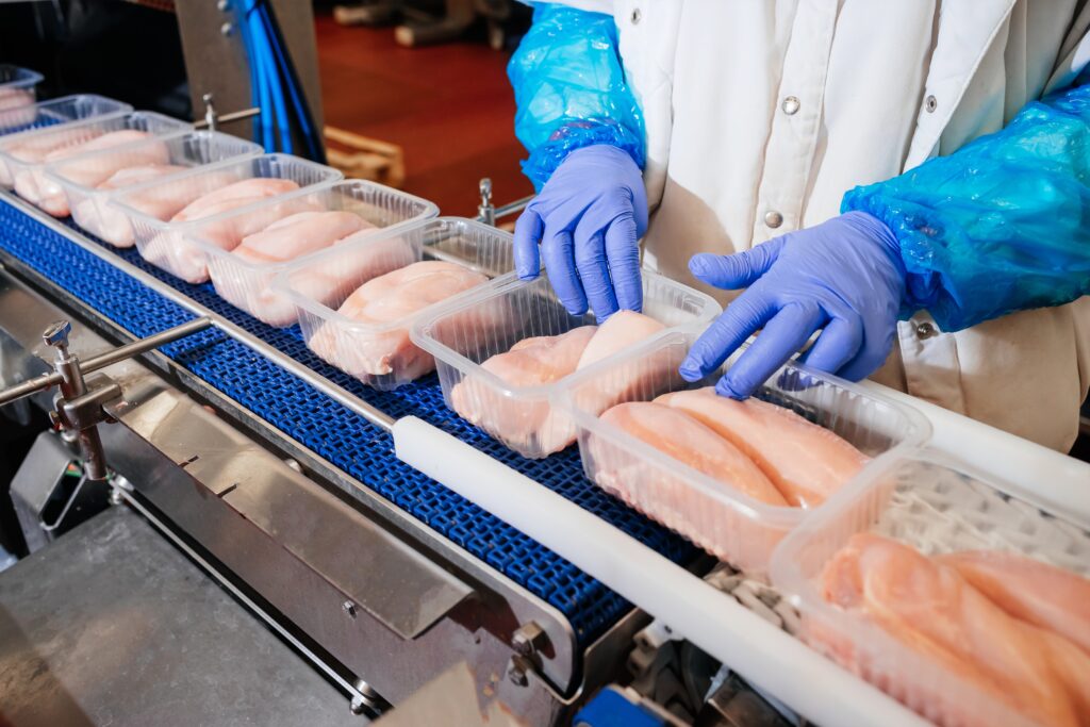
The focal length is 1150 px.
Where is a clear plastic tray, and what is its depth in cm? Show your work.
Location: (699, 492)
Endpoints: (579, 446), (928, 433)
Apparent size = √((928 - 579)² + (446 - 433)²) = 349 px
True size ≈ 22.2 cm
Depth = focal length × true size / apparent size = 1150 × 22.2 / 349 = 73.2 cm
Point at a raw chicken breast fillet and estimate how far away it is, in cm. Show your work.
Location: (777, 444)
Endpoints: (669, 394), (847, 481)
Apparent size = √((847 - 669)² + (481 - 394)²) = 198 px
True size ≈ 12.4 cm
Depth = focal length × true size / apparent size = 1150 × 12.4 / 198 = 72.0 cm
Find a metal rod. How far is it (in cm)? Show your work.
Location: (242, 596)
Endpoints: (116, 488), (368, 696)
Apparent size = √((368 - 116)² + (696 - 488)²) = 327 px
True size ≈ 24.4 cm
Depth = focal length × true size / apparent size = 1150 × 24.4 / 327 = 85.8 cm
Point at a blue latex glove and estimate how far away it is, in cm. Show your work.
Location: (805, 302)
Endpoints: (682, 363), (901, 261)
Apparent size = √((901 - 682)² + (363 - 261)²) = 242 px
True size ≈ 16.5 cm
Depth = focal length × true size / apparent size = 1150 × 16.5 / 242 = 78.4 cm
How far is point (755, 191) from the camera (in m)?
0.993
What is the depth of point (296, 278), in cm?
92.2
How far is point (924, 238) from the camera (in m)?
0.816
